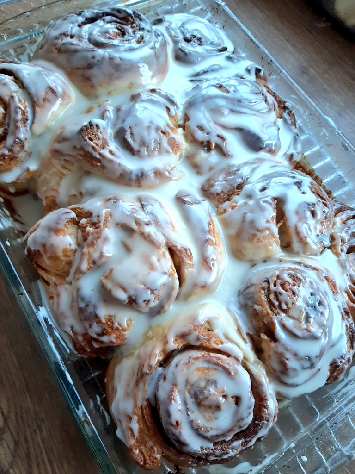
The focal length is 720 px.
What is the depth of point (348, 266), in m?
0.42
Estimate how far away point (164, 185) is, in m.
0.42
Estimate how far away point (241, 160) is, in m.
0.44
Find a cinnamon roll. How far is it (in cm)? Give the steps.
Position in the image: (115, 267)
Edges: (37, 270), (223, 263)
Apparent size = √((223 - 37)² + (270 - 263)²) = 186 px
True size ≈ 10.0 cm
Distance from the camera = focal length · true size / apparent size = 720 · 10.0 / 186 = 38.7 cm
